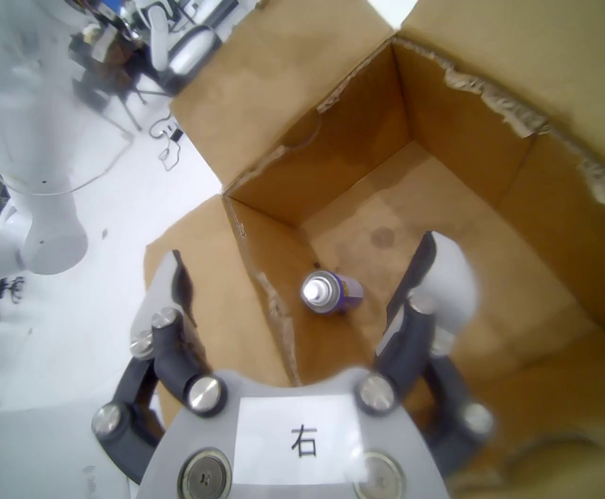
(1) which one closer to camera, pixel (x=220, y=271) or pixel (x=58, y=257)?
Solution: Should be pixel (x=220, y=271).
(2) which one closer to camera, the white cap seen at (x=313, y=290) or pixel (x=444, y=399)?
Solution: Should be pixel (x=444, y=399).
(3) which one closer to camera, pixel (x=117, y=297) or pixel (x=130, y=143)?
Solution: Should be pixel (x=117, y=297).
